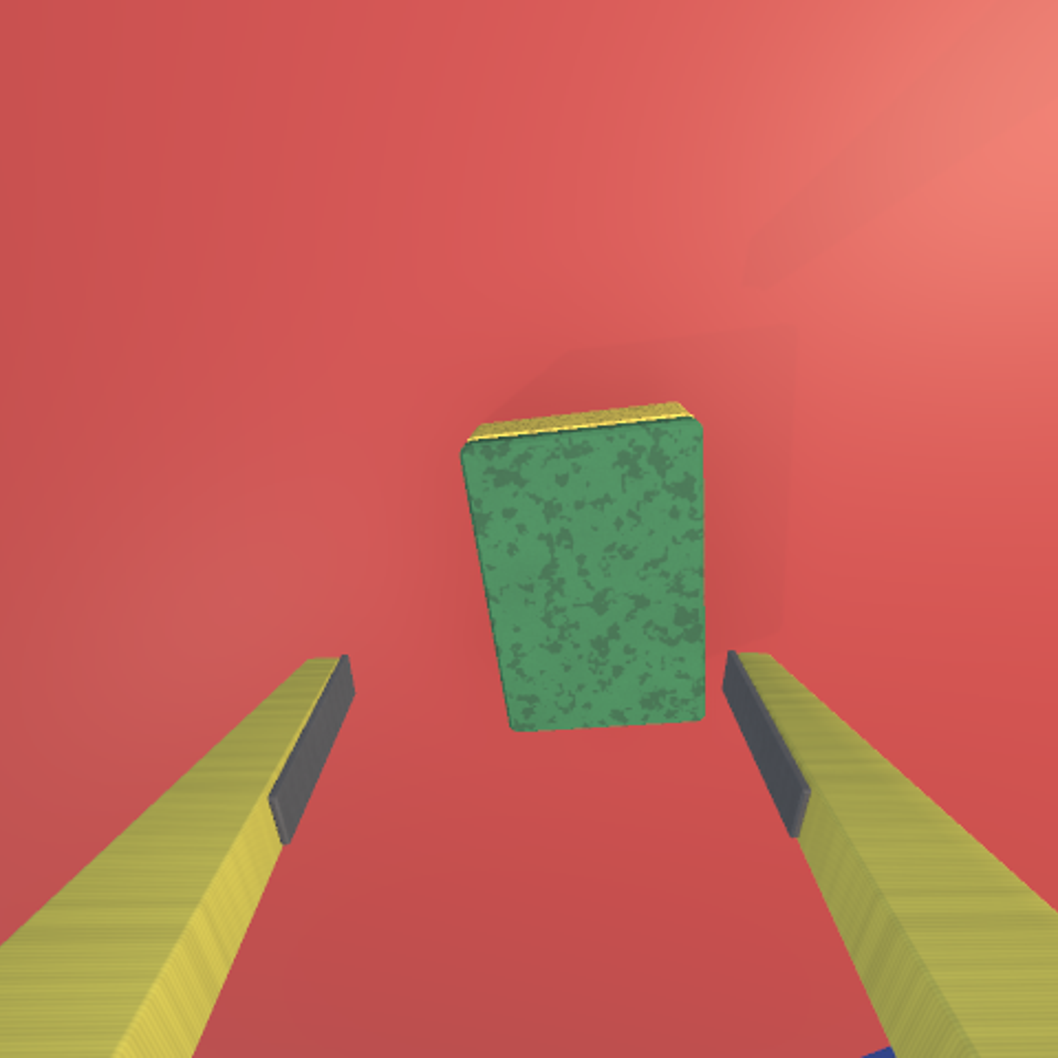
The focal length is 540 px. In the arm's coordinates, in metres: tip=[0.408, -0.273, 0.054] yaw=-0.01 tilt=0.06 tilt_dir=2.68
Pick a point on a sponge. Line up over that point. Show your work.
Sponge: pixel (594, 565)
Going straight down, the gripper lands at: (548, 545)
Gap right in the picture ≈ 0.011 m
Gap up in the picture ≈ -0.005 m
Picture right, in the arm's axes = (cos(yaw), sin(yaw)) = (cos(-0.01), sin(-0.01)) = (1.000, -0.010)
Picture up, in the arm's axes = (-sin(yaw), cos(yaw)) = (0.010, 1.000)
Move = gap right × picture right + gap up × picture up = 0.011 × (1.000, -0.010) + (-0.005) × (0.010, 1.000) = (0.011, -0.005) m
Target = tip + move = (0.408, -0.273) + (0.011, -0.005) = (0.419, -0.278) m
Length of the move = √(0.011² + (-0.005)²) = 0.012 m
Lined up before the move (within 0.02 m)? 0.012 < 0.02, so yes
